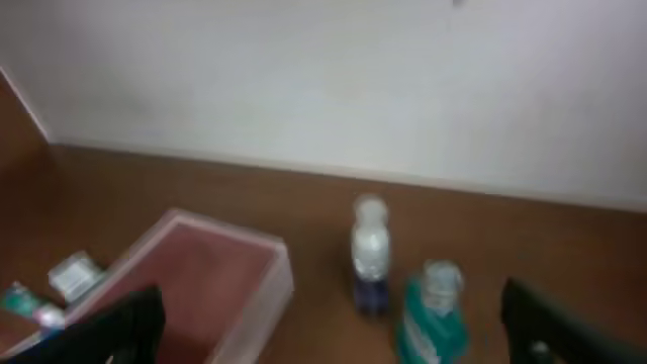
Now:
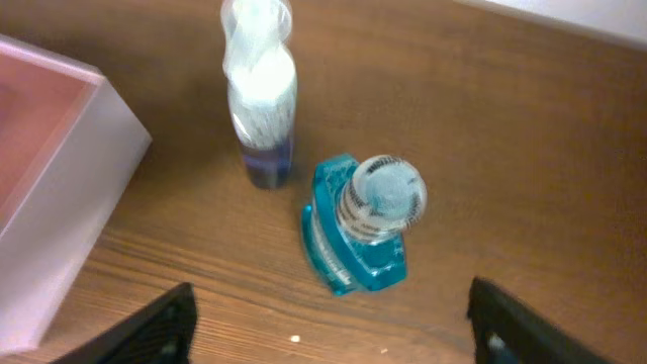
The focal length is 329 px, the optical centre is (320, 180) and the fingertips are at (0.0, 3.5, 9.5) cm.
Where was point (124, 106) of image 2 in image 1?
[288, 265]
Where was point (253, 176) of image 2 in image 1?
[361, 312]
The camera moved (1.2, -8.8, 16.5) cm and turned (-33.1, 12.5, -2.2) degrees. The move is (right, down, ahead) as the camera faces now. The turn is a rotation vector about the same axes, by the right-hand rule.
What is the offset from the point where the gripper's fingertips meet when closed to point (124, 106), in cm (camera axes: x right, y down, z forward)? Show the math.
In image 1: (288, 265)
Lens distortion: small
With the camera's turn undone = (288, 265) rotated by (33.1, -12.5, 2.2) degrees = (209, 65)
Disparity in x = 209 - 124 = 85 px
Pixels from centre = 209 - 320 = -111 px
Depth = (focal length * move right - pixels from centre * move ahead) / disparity = (329 * 1.2 - (-111) * 16.5) / 85 = (394.8 - (-1831.5)) / 85 = 2226.3 / 85 = 26.2 cm
Right of the camera: about -15.8 cm
Down from the camera: about -5.9 cm
From the fingertips = (right, down, depth) - fingertips = (-15.8, -5.9, 26.2) - (0.0, 3.5, 9.5) = (-15.8, -9.4, 16.7) cm
Between the fingers? no
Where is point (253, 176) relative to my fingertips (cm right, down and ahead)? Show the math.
In image 1: (361, 312)
Lens distortion: small
With the camera's turn undone = (361, 312) rotated by (33.1, -12.5, 2.2) degrees = (285, 114)
Disparity in y = 114 - 176 = -62 px
Pixels from centre = 114 - 180 = -66 px
Depth = (focal length * move down - pixels from centre * move ahead) / disparity = (329 * (-8.8) - (-66) * 16.5) / (-62) = (-2895.2 - (-1089)) / (-62) = -1806.2 / (-62) = 29.1 cm
Right of the camera = (x - centre x) * depth / focal length = (253 - 320) * 29.1 / 329 = -5.9 cm
Down from the camera = (y - centre y) * depth / focal length = (176 - 180) * 29.1 / 329 = -0.4 cm
From the fingertips = (right, down, depth) - fingertips = (-5.9, -0.4, 29.1) - (0.0, 3.5, 9.5) = (-5.9, -3.9, 19.6) cm
Between the fingers? no
